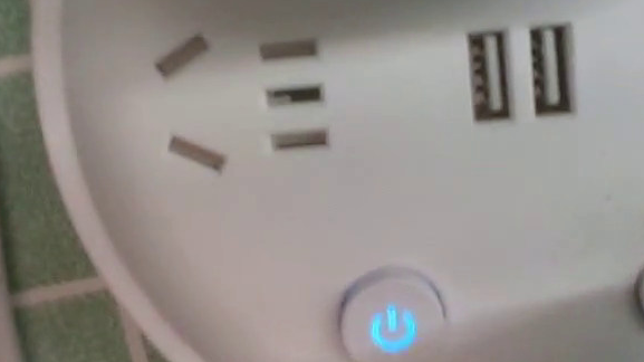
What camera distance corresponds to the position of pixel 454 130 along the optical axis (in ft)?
0.459

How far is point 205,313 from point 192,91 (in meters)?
0.033

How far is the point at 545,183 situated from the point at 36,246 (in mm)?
90

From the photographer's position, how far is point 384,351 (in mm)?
146

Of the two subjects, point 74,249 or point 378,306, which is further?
point 74,249

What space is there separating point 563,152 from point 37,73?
74 mm

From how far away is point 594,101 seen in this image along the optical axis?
138mm

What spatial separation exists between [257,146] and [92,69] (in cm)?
2.5

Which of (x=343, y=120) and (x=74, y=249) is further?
(x=74, y=249)

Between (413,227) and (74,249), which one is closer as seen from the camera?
(413,227)

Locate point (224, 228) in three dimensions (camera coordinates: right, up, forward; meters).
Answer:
(-0.014, -0.007, 0.145)

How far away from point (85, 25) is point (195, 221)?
3.1 cm

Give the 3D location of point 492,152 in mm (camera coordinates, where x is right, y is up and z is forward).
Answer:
(24, 4, 141)

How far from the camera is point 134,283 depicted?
0.152 meters

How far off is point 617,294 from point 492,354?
21mm

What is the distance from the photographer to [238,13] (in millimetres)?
137

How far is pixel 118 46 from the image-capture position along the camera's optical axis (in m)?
0.140

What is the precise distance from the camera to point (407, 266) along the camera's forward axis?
0.146 metres

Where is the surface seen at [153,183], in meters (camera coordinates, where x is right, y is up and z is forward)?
(-0.023, 0.000, 0.145)

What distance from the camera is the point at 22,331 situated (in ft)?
0.608

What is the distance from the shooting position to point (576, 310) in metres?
0.147
